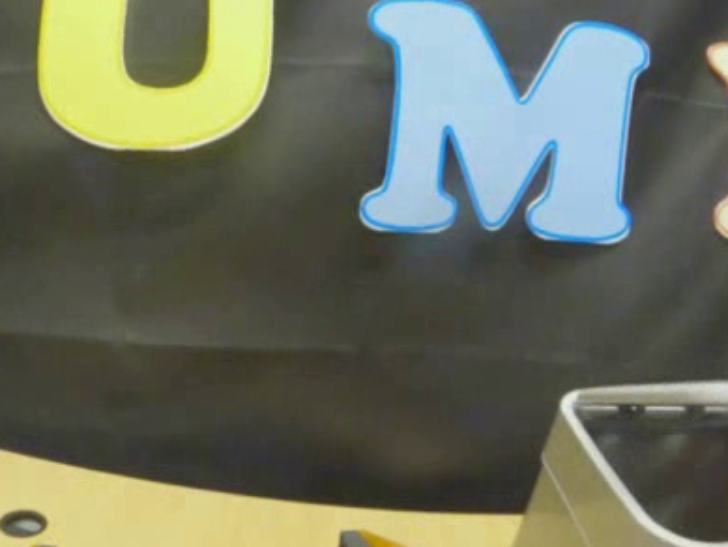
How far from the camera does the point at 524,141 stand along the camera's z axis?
2.478 ft

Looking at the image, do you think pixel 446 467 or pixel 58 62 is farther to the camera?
pixel 446 467

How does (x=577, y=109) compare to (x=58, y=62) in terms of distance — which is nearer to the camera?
(x=58, y=62)

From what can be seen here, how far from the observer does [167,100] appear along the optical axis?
2.271 feet

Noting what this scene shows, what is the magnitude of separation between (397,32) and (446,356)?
0.47 meters

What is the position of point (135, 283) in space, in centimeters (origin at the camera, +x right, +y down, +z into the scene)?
(-29.0, 1.5, 72.6)

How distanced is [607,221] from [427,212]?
10.12 inches

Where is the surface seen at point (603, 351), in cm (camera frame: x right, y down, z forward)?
(34.2, 11.6, 79.2)

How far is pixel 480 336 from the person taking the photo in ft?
2.54

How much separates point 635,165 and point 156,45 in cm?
66.8

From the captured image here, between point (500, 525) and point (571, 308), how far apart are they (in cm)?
32.7

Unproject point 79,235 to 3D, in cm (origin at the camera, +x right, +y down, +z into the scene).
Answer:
(-36.4, -5.9, 71.0)

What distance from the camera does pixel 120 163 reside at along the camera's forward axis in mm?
706

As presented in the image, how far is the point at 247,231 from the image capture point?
0.73 meters

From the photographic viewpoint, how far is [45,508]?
0.58m

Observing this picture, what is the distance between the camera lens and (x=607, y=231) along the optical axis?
77.6 cm

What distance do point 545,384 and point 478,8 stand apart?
0.57 meters

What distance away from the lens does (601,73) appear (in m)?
0.76

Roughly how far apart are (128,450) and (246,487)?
177 mm

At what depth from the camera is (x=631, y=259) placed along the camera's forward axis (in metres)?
0.78
